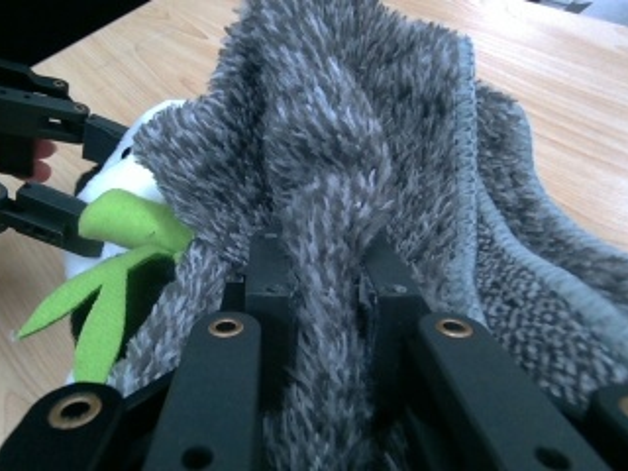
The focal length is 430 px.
1. Judging from the image, how far is point column 256, row 116 from the green leaf @ column 124, row 230?
A) 5 cm
B) 4 cm
C) 2 cm
A
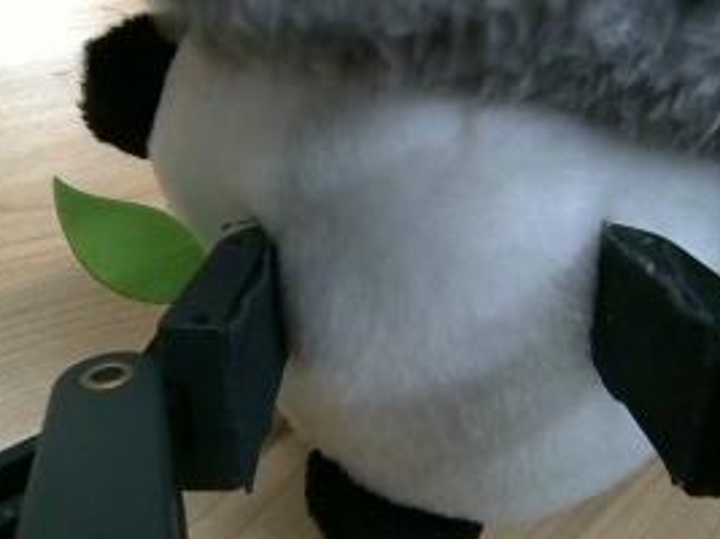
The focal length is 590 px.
2. Judging from the image, how far is point column 308, row 241 from the green felt leaf @ column 125, row 243?
A) 5 cm
B) 9 cm
C) 14 cm
D) 3 cm
B
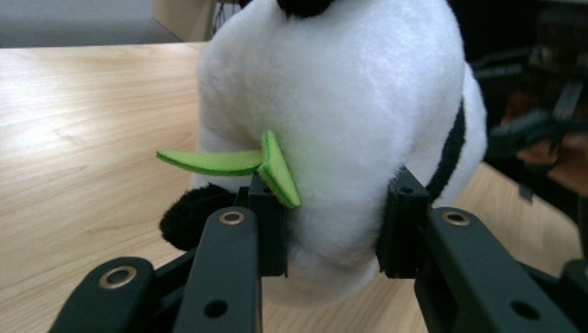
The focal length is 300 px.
3. Judging from the image, how far is point column 45, row 97 from the white plush @ column 333, row 229?
A) 22 cm
B) 16 cm
C) 31 cm
D) 11 cm
C
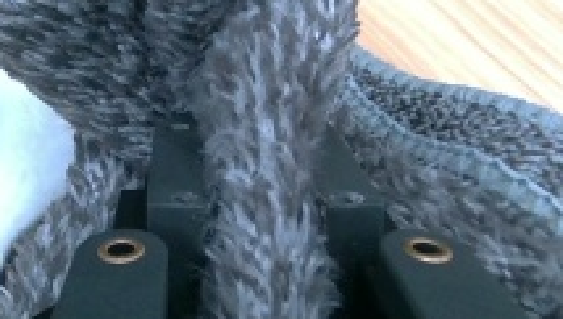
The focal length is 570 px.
4. Judging from the image, how far is point column 495, row 14 from the grey cloth @ column 217, row 9?
A) 26 cm
B) 9 cm
C) 16 cm
D) 5 cm
A
